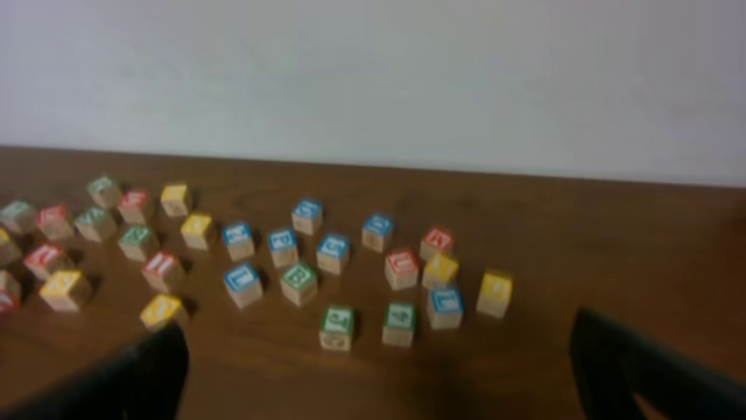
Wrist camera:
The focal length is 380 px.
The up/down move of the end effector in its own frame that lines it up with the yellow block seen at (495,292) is 18cm down.
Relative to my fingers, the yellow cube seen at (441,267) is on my right.
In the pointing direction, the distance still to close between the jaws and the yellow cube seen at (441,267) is 29cm.
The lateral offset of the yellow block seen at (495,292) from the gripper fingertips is 14cm right.
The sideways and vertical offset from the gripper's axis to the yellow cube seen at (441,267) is 8cm right and 17cm down.
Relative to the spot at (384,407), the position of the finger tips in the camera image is higher.
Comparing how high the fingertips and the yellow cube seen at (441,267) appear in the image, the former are lower.
